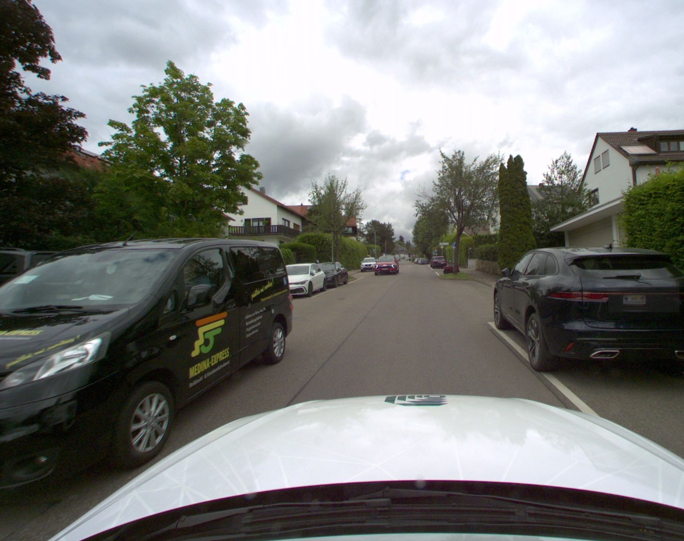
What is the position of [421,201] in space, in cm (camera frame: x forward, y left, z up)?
(2728, -607, 513)

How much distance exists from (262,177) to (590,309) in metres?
17.7

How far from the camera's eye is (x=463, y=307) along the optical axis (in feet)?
35.3

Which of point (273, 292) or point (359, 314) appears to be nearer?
point (273, 292)

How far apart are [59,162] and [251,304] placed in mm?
14809

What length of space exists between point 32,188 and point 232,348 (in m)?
17.6

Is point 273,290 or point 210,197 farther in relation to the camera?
point 210,197

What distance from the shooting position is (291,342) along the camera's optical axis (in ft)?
21.6

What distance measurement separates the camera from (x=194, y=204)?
18.6 metres

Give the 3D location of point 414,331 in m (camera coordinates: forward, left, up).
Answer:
(7.54, -1.52, -1.23)

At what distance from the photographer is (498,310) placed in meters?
7.22

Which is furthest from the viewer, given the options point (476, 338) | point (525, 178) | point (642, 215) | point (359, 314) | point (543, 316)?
point (525, 178)

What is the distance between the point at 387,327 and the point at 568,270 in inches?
185

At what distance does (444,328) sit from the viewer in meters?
7.83

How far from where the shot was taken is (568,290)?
12.7 ft

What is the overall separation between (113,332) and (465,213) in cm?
2621

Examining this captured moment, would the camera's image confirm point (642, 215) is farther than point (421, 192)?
No

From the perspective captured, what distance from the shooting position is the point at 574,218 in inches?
680

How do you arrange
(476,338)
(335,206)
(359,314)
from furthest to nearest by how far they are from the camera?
(335,206) > (359,314) > (476,338)

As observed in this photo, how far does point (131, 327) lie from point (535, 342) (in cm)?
460

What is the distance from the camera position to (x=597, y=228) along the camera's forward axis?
16.9 metres

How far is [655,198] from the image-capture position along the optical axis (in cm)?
657

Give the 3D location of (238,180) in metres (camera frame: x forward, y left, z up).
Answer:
(18.16, 4.54, 4.09)
